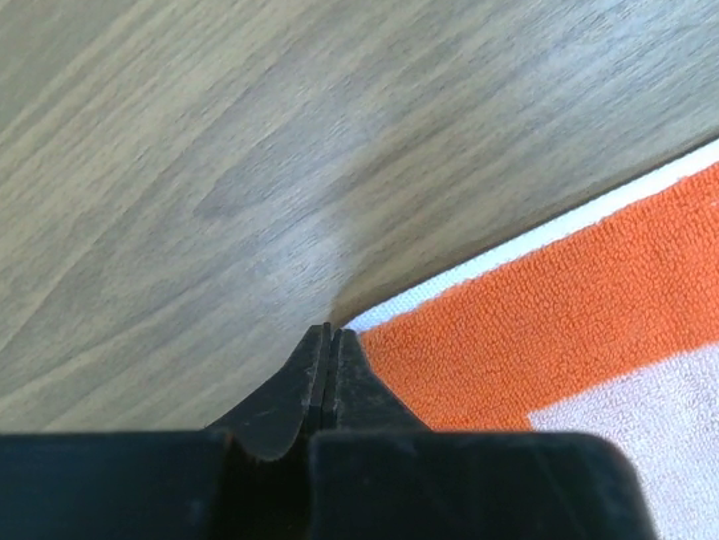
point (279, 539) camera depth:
2.3 inches
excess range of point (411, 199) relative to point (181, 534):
4.7 inches
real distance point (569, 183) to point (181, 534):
5.4 inches
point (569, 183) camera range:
5.6 inches
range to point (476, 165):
5.7 inches
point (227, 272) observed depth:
6.3 inches
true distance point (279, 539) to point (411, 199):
4.2 inches
